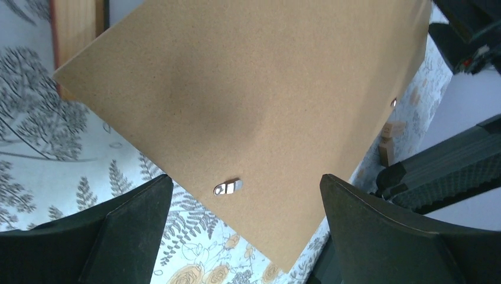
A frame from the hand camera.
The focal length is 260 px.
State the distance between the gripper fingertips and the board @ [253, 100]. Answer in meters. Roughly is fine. Looks like 0.05 m.
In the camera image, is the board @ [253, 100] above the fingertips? Yes.
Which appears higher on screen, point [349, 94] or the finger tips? Point [349, 94] is higher in the picture.
